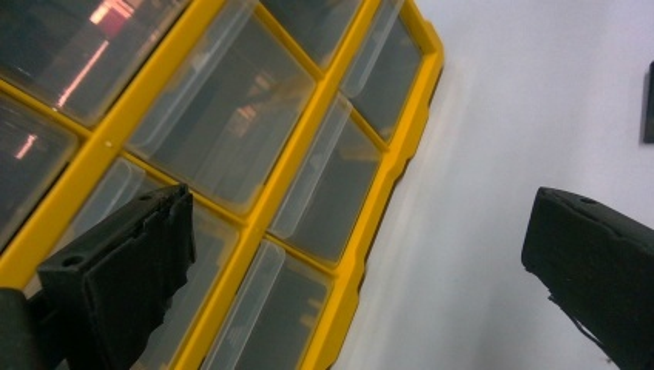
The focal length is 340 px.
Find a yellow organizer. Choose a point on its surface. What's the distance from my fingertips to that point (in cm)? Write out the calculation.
Where the fingertips would meet: at (355, 207), depth ≈ 11.4 cm
Yellow organizer: at (253, 99), depth ≈ 21.2 cm
Ahead = object depth − fingertip depth = 21.2 − 11.4 = 9.8 cm
Right of the fingertips ≈ -5.6 cm
Down from the fingertips ≈ -6.2 cm
Total distance = √(ahead² + right² + down²) = √(9.8² + (-5.6)² + (-6.2)²) = 12.9 cm
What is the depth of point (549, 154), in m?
0.237
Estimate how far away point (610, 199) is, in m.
0.200
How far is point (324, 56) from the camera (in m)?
0.248
